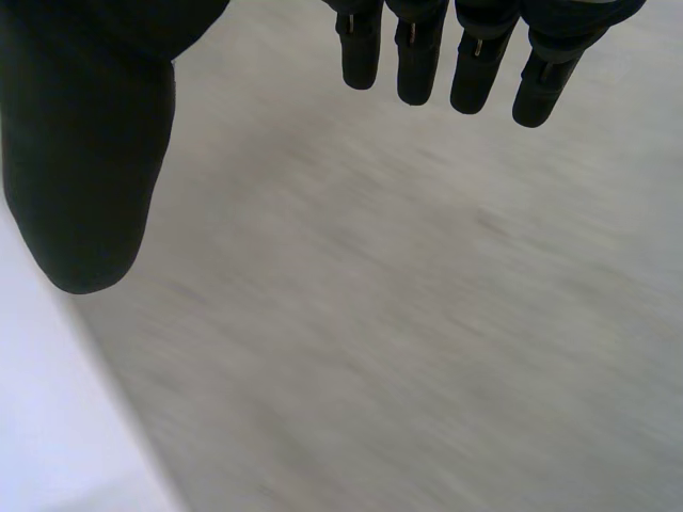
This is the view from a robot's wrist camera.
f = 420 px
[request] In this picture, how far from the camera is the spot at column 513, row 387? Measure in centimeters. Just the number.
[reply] 55.2
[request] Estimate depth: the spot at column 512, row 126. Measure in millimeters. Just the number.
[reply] 626
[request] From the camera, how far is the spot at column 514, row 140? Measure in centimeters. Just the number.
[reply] 62.2
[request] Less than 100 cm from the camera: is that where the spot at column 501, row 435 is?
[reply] yes
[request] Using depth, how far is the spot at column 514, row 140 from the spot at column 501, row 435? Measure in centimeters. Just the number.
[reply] 41.6
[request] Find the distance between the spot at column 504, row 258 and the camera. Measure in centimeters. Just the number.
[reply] 58.8
